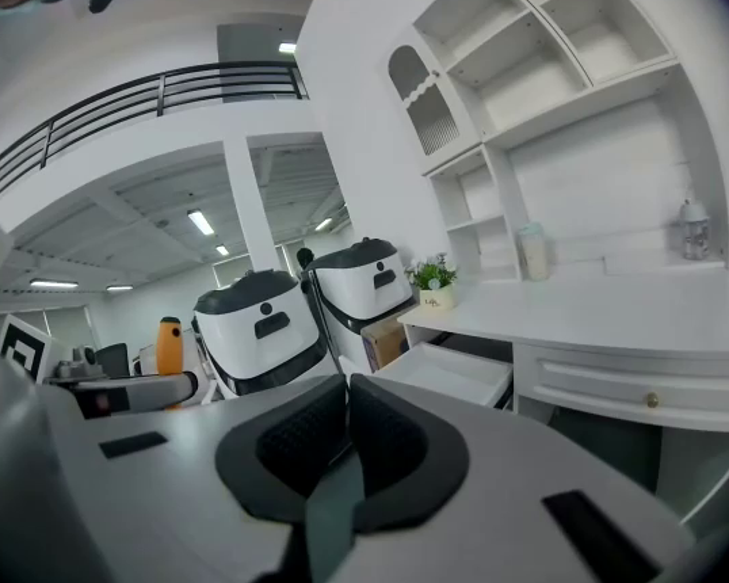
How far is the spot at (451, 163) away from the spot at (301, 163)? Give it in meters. Straight line: 2.71 m.
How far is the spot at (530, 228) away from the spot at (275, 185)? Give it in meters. Straight line: 3.58 m.
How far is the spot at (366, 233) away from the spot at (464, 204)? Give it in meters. Straight line: 0.98 m.
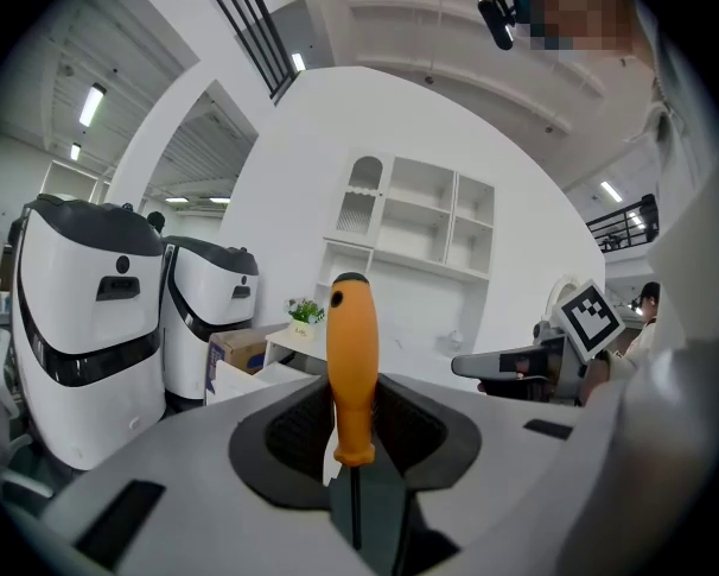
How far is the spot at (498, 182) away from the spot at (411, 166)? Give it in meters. Straight line: 0.82 m.
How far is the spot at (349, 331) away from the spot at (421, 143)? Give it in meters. Straight line: 1.73 m.
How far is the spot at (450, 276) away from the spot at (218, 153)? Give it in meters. Straight line: 3.56 m.
